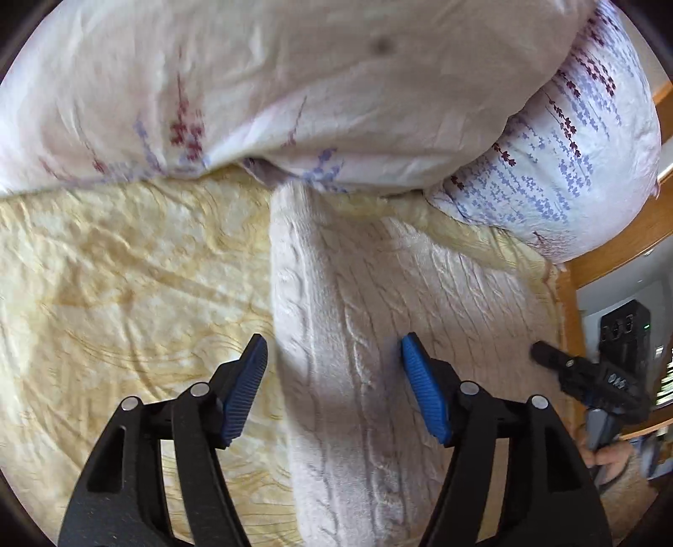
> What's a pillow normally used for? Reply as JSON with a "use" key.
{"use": "supporting the head while sleeping or resting"}
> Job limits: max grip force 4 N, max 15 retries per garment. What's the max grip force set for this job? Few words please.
4 N max
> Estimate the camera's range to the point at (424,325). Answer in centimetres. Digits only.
13.8
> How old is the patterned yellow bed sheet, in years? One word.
Unknown
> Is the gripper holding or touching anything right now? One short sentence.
The right jaw looks to be up against the cream knit fabric, but nothing is clearly gripped.
